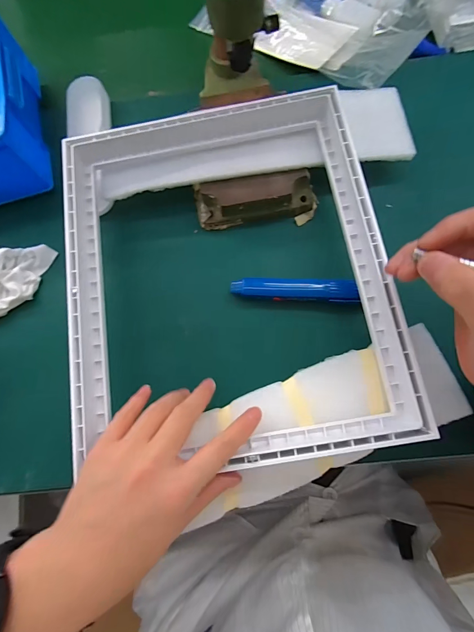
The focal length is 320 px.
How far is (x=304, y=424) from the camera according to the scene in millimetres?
267

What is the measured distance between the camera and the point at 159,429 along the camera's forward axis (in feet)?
0.766

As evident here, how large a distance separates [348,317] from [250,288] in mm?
100

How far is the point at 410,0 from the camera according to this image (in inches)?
15.19

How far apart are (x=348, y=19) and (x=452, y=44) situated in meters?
0.128

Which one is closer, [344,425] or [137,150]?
[344,425]

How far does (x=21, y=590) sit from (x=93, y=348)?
165mm

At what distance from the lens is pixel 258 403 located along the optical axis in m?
0.275

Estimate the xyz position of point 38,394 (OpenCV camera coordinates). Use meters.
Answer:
(-0.211, 0.084, 0.343)

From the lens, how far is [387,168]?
356mm

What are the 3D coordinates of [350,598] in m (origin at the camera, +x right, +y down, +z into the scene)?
(0.096, 0.239, 0.273)

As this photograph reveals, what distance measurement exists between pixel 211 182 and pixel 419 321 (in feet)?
0.799

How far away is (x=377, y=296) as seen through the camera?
280 millimetres

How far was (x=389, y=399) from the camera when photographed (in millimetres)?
262

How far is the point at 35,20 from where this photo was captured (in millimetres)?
555

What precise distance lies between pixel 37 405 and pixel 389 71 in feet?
1.741

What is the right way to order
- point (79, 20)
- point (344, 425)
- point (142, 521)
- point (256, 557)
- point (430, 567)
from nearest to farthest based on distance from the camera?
1. point (142, 521)
2. point (344, 425)
3. point (256, 557)
4. point (430, 567)
5. point (79, 20)

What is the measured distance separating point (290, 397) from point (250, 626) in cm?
19.2

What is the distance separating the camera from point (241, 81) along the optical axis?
0.364 meters

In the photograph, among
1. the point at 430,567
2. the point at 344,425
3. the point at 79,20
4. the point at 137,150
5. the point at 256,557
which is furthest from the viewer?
the point at 79,20

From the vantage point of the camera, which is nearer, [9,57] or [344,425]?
[344,425]

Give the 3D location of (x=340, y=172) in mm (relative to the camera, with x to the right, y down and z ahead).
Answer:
(100, -138, 310)

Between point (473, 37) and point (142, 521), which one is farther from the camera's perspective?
point (473, 37)
